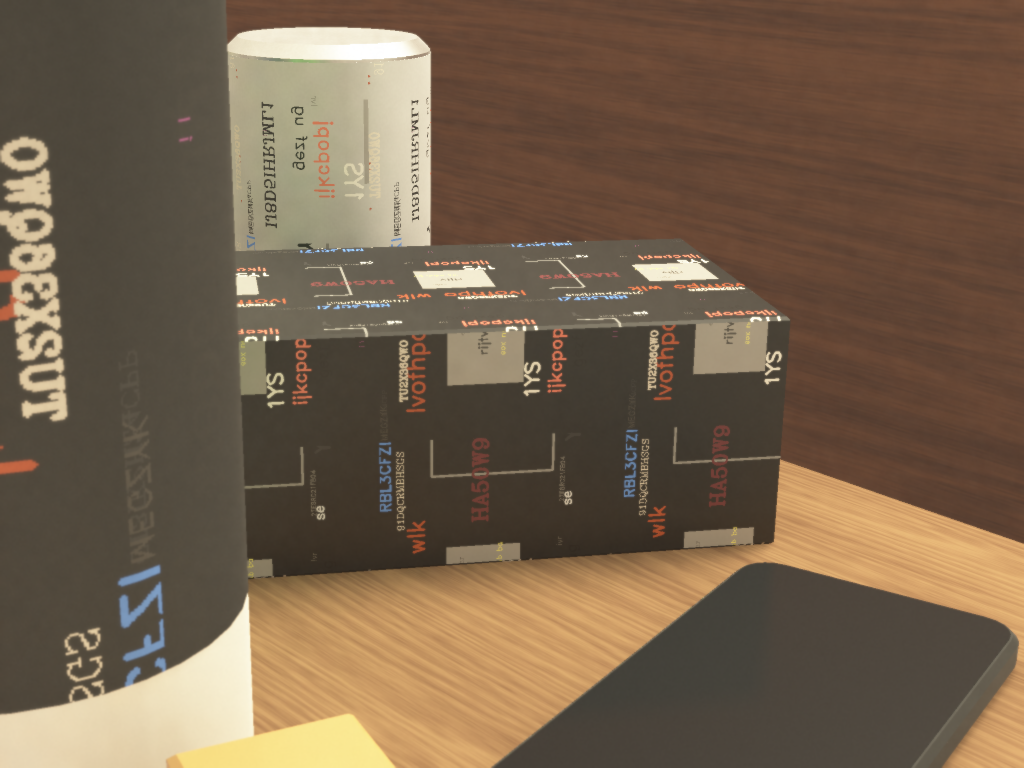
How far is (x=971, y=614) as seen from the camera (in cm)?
36.8

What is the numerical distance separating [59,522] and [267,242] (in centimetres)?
25.5

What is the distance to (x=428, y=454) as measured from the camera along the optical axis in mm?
397

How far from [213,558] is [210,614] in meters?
0.010

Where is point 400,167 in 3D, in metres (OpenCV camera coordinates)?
(-0.035, -0.069, 0.494)

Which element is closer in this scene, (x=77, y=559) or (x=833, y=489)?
(x=77, y=559)

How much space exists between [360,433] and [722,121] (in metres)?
0.524

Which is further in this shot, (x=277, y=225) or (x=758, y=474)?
(x=277, y=225)

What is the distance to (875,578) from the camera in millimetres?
405

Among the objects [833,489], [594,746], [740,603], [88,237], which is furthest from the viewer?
[833,489]

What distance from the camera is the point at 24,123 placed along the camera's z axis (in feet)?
0.752

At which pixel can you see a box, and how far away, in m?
[503, 404], 0.397 m

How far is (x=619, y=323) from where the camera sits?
397 mm

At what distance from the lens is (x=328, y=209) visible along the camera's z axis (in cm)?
48.8

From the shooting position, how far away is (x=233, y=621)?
0.944ft

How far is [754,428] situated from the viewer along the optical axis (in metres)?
0.413

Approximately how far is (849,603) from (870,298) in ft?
1.530

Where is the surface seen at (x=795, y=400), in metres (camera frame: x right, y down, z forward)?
(0.157, 0.009, 0.867)
